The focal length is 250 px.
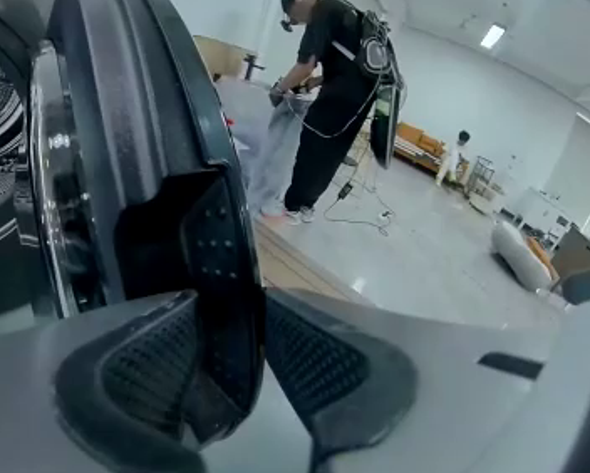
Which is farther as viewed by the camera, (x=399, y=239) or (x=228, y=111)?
(x=399, y=239)

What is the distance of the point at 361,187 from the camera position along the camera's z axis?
2931mm

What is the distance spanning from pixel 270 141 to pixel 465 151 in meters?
4.65

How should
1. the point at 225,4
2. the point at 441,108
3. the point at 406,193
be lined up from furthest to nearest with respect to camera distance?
the point at 441,108 > the point at 406,193 > the point at 225,4

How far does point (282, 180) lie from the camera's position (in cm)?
180.2

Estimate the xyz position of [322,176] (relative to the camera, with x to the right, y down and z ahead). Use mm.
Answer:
(174, -352, 1531)

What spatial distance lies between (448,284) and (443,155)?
3.63 metres

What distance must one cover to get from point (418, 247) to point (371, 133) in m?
1.42

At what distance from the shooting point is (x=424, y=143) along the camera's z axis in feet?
16.14

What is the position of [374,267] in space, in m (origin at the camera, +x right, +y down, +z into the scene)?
(0.535, 0.216, 1.783)

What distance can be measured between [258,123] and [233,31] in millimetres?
685

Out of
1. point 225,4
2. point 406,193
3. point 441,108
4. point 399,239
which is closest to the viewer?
point 225,4

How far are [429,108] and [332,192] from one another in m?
3.80

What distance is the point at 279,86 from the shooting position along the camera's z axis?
1.21m

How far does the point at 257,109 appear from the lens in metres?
1.24

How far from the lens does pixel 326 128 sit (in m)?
1.26

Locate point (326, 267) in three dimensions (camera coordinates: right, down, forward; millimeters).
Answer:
(183, 183, 1563)

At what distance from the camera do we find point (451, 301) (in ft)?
6.11

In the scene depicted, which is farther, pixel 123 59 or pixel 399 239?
pixel 399 239

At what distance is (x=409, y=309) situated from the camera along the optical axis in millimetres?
1597

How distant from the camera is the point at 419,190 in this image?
151.62 inches

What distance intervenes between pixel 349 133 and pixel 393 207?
1714 millimetres

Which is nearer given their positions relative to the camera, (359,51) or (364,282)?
(359,51)
